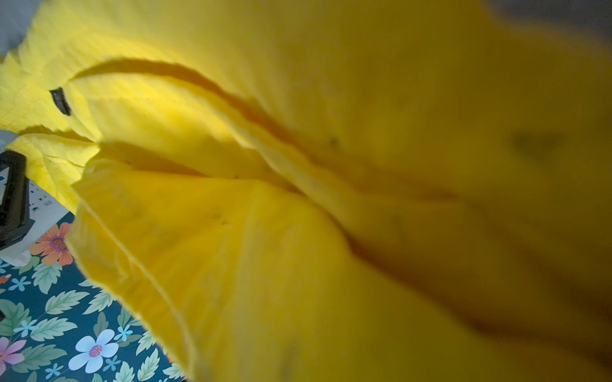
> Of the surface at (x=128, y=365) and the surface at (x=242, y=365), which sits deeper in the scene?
When the surface at (x=128, y=365) and the surface at (x=242, y=365) are compared by camera distance, the farther is the surface at (x=128, y=365).
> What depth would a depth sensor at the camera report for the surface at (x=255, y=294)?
Relative to the camera, the surface at (x=255, y=294) sits at a depth of 7.8 cm.
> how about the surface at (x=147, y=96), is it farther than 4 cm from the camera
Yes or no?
yes
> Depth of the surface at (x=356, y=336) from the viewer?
Seen from the camera, the surface at (x=356, y=336) lies at a depth of 6.4 cm.
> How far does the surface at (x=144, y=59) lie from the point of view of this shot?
The scene depth at the surface at (x=144, y=59) is 6.6 cm.
